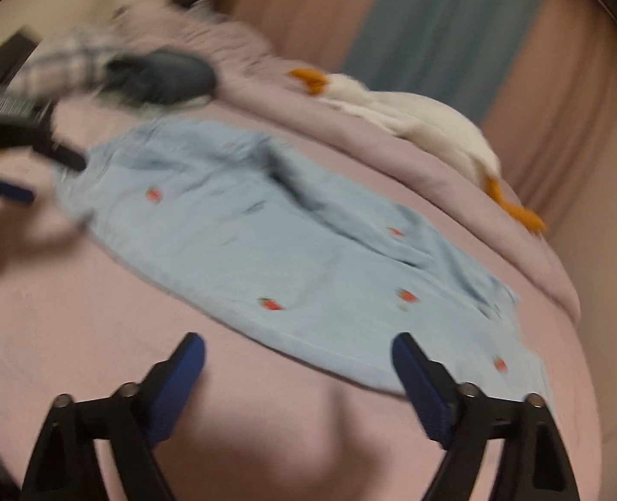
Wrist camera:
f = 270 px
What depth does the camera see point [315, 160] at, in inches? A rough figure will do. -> About 17 inches.
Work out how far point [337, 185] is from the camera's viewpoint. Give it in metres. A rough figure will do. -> About 0.35 metres.
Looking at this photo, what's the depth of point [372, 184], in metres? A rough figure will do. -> About 0.44 metres.
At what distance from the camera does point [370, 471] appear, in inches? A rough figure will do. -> About 5 inches.
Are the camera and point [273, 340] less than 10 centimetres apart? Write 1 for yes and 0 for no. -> 0
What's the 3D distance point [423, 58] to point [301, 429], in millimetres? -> About 1274 millimetres.
